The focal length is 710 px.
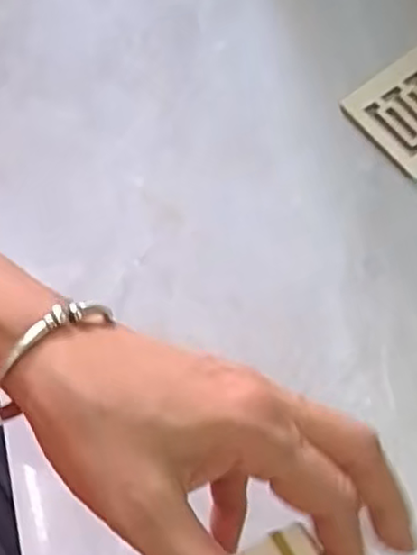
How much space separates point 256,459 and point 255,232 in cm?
22.8

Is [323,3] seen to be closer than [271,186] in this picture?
No

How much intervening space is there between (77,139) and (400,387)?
23.6 centimetres

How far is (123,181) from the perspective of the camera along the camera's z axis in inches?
16.96

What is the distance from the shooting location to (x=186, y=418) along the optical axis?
21.2cm

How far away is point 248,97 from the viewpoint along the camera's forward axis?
1.521 ft

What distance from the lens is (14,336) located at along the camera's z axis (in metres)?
0.220

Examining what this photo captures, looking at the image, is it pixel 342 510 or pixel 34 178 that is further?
pixel 34 178

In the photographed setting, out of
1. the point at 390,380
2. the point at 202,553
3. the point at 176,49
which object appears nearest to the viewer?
the point at 202,553

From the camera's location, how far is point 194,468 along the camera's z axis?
220 mm

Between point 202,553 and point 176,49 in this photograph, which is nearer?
point 202,553

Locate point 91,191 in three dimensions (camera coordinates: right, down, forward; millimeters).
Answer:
(-69, -49, 427)

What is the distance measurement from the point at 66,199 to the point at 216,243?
9.1 cm

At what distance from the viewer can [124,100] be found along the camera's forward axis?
0.450 meters

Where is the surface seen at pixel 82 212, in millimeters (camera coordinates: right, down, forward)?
(-74, -37, 422)

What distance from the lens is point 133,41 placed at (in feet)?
1.519

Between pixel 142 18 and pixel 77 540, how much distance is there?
319 mm

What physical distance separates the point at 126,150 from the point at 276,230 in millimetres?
100

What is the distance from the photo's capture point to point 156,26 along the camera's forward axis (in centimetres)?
47.2

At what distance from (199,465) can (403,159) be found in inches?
11.62

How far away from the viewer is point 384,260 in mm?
430

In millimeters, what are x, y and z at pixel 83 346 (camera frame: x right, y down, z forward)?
(-39, 22, 221)

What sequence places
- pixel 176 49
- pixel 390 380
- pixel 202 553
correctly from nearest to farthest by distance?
pixel 202 553 < pixel 390 380 < pixel 176 49
